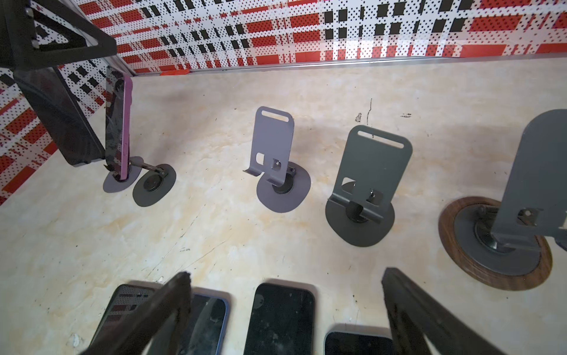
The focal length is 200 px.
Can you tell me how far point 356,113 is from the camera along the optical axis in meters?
0.362

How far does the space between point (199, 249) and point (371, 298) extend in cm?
23.1

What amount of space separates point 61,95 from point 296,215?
0.403m

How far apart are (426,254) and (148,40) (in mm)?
820

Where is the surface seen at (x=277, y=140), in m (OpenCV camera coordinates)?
(-0.011, -0.037, 0.243)

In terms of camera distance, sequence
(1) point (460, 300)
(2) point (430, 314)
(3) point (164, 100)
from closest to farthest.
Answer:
1. (2) point (430, 314)
2. (1) point (460, 300)
3. (3) point (164, 100)

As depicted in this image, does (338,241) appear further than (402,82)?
No

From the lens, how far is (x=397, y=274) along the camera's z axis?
86 millimetres

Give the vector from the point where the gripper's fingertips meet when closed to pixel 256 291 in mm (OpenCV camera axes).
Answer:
(-36, 80, 140)

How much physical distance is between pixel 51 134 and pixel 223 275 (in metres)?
0.371

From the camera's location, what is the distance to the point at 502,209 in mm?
162

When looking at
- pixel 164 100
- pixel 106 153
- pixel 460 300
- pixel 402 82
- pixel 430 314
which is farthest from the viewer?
pixel 164 100

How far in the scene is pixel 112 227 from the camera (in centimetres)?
34.3

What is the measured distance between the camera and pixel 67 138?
1.099 feet

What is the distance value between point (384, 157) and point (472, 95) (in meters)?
0.278

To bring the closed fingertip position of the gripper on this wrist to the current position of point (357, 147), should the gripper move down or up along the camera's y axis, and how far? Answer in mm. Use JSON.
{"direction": "up", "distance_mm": 74}

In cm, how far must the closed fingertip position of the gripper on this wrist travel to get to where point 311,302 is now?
15.0

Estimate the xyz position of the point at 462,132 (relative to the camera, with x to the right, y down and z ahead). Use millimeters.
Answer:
(260, -57, 296)

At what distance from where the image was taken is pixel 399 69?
399 mm

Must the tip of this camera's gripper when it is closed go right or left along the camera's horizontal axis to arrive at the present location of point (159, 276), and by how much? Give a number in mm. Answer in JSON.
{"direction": "left", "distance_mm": 180}

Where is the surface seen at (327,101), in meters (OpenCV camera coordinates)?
(0.079, -0.134, 0.394)

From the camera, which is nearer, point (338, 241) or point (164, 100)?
point (338, 241)

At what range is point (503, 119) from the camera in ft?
0.964

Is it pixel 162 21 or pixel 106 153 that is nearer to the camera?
pixel 106 153

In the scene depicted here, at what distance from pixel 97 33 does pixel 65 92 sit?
7.39 inches

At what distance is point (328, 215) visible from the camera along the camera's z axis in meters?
0.273

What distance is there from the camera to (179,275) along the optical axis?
88 mm
